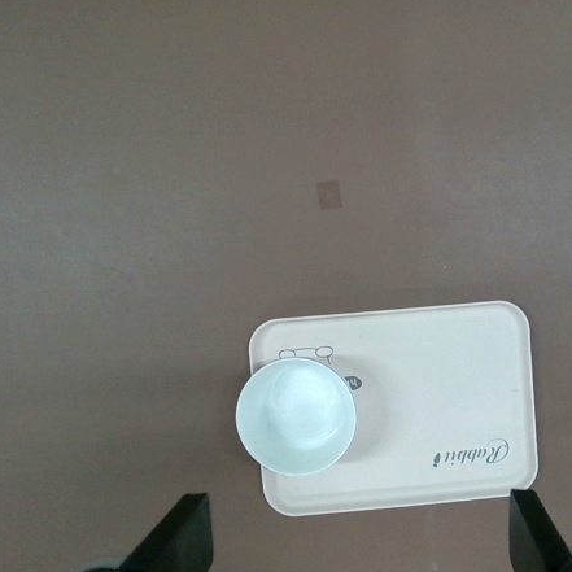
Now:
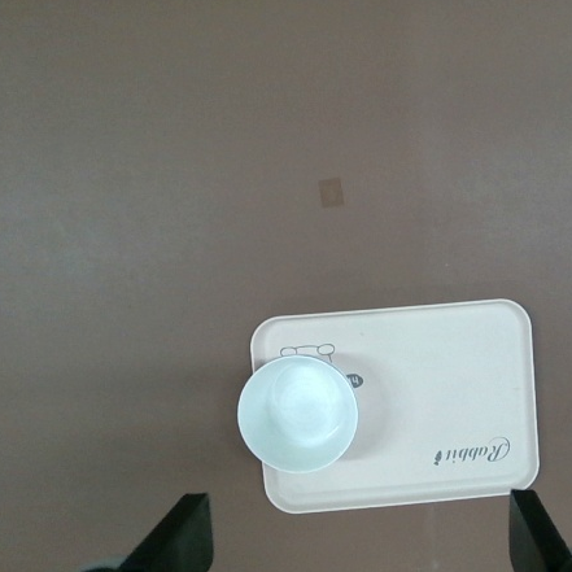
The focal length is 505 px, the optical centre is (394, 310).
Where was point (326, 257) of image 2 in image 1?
[324, 259]
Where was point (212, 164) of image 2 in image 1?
[209, 166]
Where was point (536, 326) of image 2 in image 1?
[534, 327]
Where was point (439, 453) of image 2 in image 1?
[437, 455]
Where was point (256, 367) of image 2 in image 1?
[254, 370]
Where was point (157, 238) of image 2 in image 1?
[155, 240]
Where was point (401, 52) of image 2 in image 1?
[398, 55]
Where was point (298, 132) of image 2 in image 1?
[296, 135]
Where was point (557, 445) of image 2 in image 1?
[555, 447]
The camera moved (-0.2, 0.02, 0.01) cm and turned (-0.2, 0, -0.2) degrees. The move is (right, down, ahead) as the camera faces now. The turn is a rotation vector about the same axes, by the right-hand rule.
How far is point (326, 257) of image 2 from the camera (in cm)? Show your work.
Same point in image 1: (324, 259)
Lens distortion: small
Without the rotation = (324, 259) rotated by (0.2, 0, 0.2) degrees = (324, 257)
Shift in x = 324 − 326 = -2 px, too small to triangulate
Depth by eye ≈ 54.8 cm
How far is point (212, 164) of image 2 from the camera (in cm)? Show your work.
Same point in image 1: (209, 166)
Lens distortion: small
Without the rotation = (209, 166) rotated by (0.2, 0, 0.2) degrees = (209, 163)
Shift in x = 209 − 212 = -3 px, too small to triangulate
Depth by eye ≈ 53.8 cm
